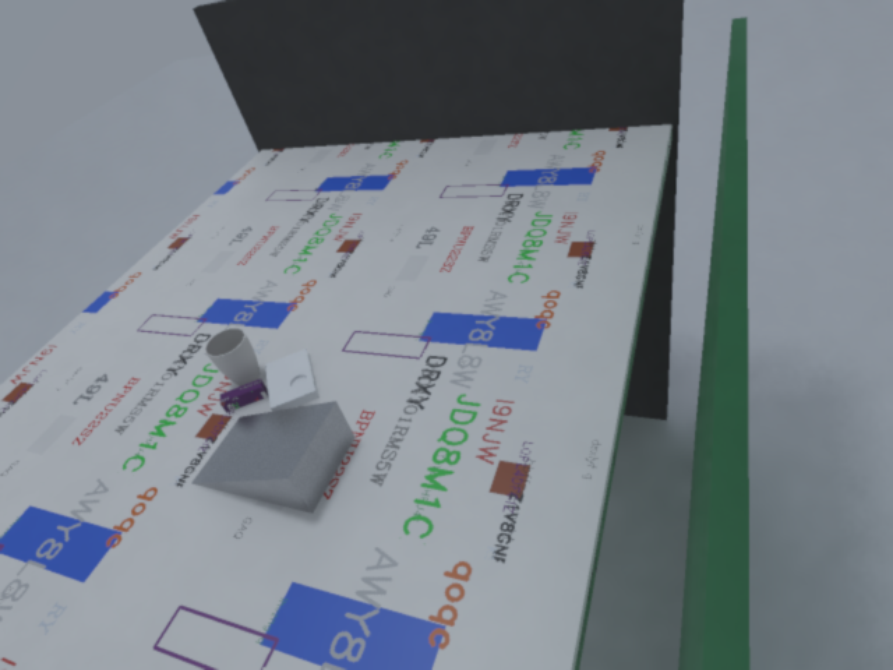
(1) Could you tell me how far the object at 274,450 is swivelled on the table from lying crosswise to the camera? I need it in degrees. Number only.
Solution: 21
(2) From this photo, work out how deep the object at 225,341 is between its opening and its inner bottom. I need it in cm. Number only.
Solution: 6
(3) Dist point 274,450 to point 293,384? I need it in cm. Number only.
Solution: 13
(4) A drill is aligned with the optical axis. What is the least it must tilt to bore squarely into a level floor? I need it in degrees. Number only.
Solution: 49
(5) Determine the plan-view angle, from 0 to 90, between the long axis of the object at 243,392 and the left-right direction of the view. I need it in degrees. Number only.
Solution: 17
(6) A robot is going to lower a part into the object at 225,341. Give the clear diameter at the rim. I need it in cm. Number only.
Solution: 5
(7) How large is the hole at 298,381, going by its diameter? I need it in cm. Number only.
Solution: 2
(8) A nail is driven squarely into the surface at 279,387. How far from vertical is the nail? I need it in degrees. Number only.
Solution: 0
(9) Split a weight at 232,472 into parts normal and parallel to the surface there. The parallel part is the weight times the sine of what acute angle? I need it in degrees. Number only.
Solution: 20
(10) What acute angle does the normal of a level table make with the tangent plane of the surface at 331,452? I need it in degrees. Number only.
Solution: 0
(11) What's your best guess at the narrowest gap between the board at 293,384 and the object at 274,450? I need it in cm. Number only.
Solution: 1
